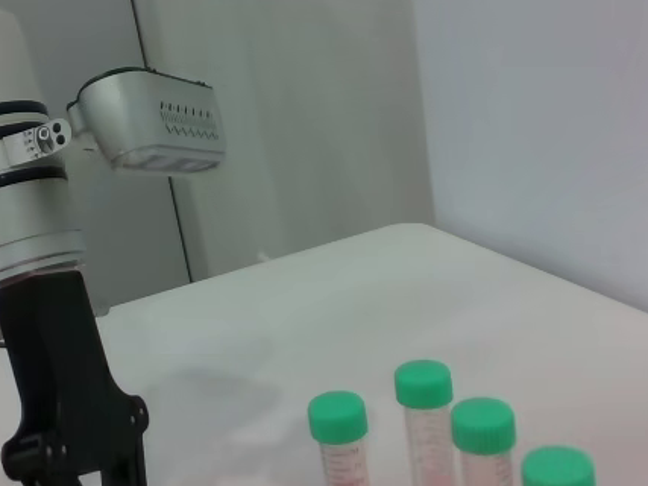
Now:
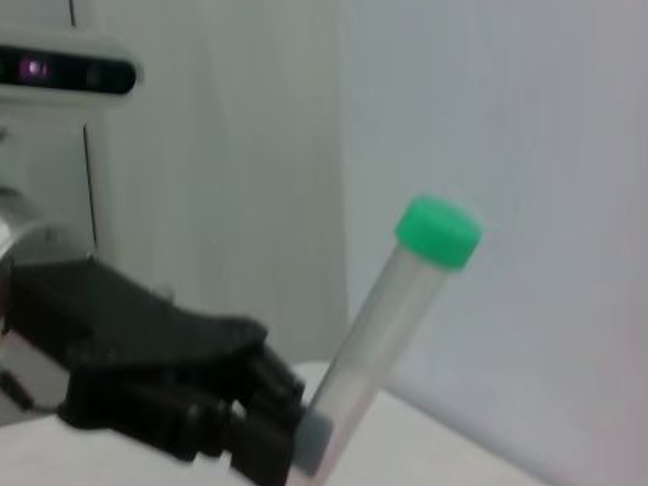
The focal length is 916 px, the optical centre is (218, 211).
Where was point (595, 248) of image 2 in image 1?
out of view
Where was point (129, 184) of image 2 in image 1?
[184, 63]
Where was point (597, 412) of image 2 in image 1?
out of view
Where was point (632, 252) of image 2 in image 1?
out of view
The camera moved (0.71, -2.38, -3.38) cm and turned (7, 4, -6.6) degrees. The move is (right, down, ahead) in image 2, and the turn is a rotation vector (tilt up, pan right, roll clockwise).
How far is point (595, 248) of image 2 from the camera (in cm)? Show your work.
Match in image 1: out of view, so can't triangulate
Depth by eye ≈ 59.5 cm
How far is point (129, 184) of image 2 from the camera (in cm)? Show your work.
Match in image 1: (184, 63)
Lens distortion: small
With the camera's turn undone = (184, 63) rotated by (-7, -4, 6.6) degrees = (131, 169)
Shift in y = 169 − 184 = -15 px
Pixels from centre = 169 − 211 = -42 px
Depth = (focal length × move down − pixels from centre × move ahead) ÷ shift = (916 × (-2.38) − (-42) × (-3.38)) ÷ (-15) = (-2180.08 − 141.96) ÷ (-15) = -2322.04 ÷ (-15) = 154.8 cm
